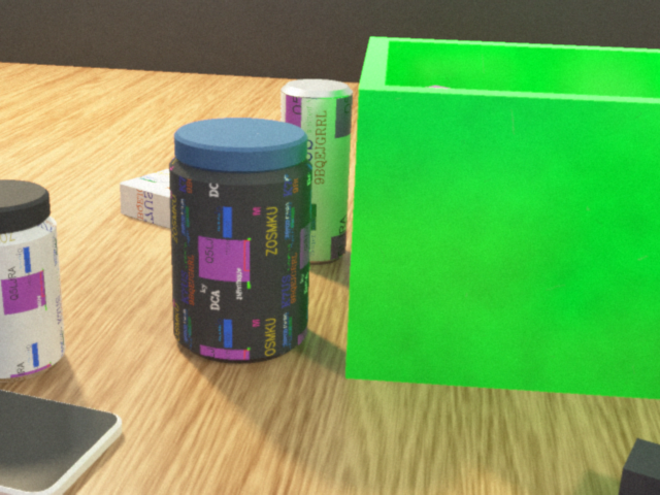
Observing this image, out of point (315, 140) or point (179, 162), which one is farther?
point (315, 140)

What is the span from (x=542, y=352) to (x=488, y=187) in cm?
10.3

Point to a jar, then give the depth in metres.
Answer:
[2,279], 0.494 metres

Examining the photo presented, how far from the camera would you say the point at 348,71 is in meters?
1.418

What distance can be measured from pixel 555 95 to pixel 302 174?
0.479 ft

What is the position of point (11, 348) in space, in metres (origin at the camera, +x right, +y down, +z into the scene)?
(-0.176, 0.056, 0.509)

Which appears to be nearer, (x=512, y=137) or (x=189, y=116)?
(x=512, y=137)

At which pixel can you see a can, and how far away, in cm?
(327,157), 67.3 cm

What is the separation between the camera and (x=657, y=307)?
20.09 inches

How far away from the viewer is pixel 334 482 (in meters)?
0.443

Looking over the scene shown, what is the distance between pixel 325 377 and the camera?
54.0 cm

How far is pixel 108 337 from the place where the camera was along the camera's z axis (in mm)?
578

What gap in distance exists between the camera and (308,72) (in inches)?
56.14

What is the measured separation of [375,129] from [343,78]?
0.956 m

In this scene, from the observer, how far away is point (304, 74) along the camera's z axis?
4.685ft

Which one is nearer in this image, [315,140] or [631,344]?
[631,344]

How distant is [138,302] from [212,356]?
10.7 centimetres

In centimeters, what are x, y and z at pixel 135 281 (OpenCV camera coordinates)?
(-14.0, 2.4, 66.5)

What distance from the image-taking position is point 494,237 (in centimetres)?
50.3
